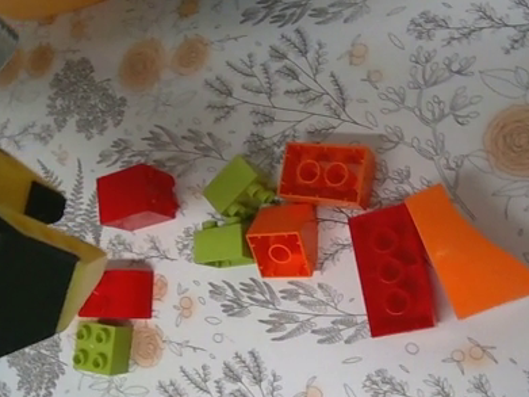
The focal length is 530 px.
Prompt: Were the lime green brick at (221,247) swapped with the green lego at (104,346), would the lime green brick at (221,247) move toward the right side of the frame?
Response: No

Prompt: If the lime green brick at (221,247) is dragged toward the green lego at (104,346), which side of the lime green brick at (221,247) trails, left or right?
Response: Right

